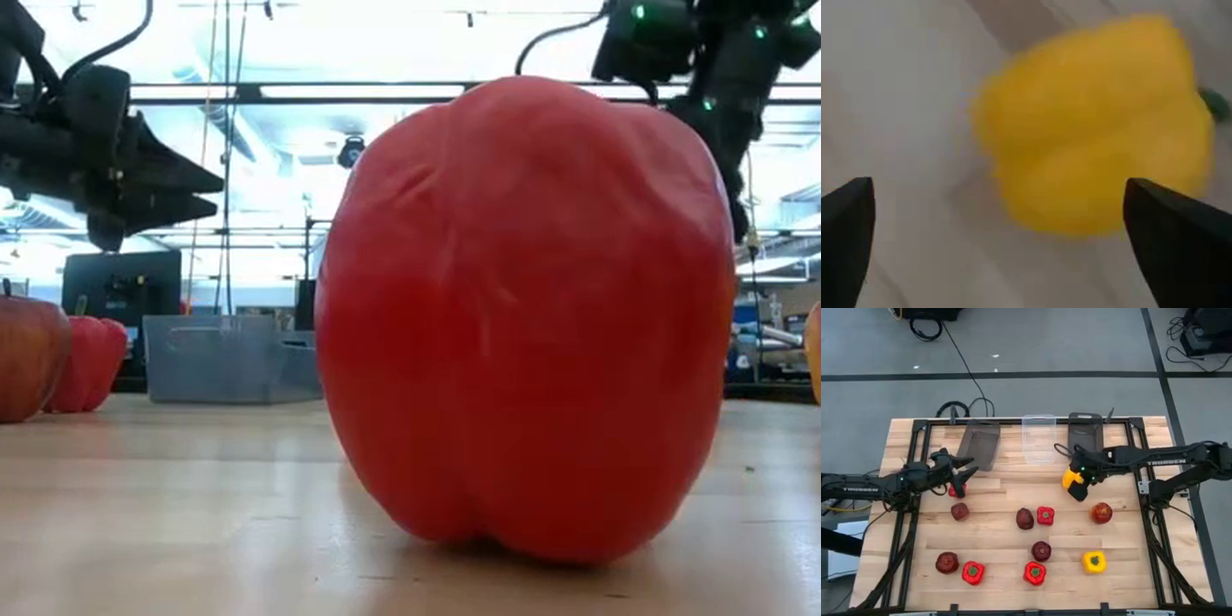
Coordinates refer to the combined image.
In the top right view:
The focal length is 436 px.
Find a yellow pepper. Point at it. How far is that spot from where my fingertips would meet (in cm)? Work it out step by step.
Where the fingertips would meet: pixel (1006, 195), depth ≈ 10.9 cm
Yellow pepper: pixel (1093, 125), depth ≈ 14.6 cm
Ahead = object depth − fingertip depth = 14.6 − 10.9 = 3.7 cm
Right of the fingertips ≈ 3.3 cm
Down from the fingertips ≈ -1.7 cm
Total distance = √(ahead² + right² + down²) = √(3.7² + 3.3² + (-1.7)²) = 5.2 cm
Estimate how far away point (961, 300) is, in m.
0.209
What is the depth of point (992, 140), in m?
0.154
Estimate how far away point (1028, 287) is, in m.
0.204
